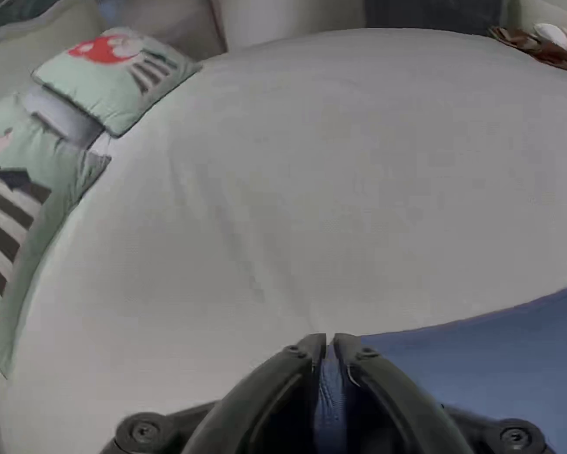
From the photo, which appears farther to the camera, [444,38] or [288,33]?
[288,33]

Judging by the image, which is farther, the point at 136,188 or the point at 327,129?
the point at 136,188

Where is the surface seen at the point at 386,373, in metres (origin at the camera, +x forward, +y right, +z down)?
(0.067, 0.032, 0.049)

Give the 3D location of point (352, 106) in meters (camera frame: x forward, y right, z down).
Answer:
(0.276, 0.080, -0.150)

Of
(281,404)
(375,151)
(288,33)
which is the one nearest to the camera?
(281,404)

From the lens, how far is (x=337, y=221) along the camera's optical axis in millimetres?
172

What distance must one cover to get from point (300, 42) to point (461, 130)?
693mm

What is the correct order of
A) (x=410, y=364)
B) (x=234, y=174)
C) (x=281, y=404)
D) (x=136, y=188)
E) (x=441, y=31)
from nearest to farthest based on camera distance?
(x=281, y=404)
(x=410, y=364)
(x=234, y=174)
(x=136, y=188)
(x=441, y=31)

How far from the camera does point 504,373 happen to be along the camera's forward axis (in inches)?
3.12

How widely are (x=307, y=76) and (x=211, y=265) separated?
0.38m

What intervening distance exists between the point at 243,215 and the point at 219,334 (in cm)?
9.5

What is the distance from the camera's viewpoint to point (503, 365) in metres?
0.08

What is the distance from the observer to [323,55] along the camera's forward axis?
479mm

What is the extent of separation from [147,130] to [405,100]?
47.7 centimetres

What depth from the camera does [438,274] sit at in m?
0.13

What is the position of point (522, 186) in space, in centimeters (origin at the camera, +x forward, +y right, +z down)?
(13.9, 19.9, -3.7)

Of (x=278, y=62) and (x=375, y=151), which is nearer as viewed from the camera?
(x=375, y=151)

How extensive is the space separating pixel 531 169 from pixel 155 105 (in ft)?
2.53

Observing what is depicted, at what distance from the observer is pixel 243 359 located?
0.13 m

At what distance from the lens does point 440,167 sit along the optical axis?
0.18m

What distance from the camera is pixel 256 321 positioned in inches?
5.68

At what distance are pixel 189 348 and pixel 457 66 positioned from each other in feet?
1.90

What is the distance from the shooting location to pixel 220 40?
1.82 meters
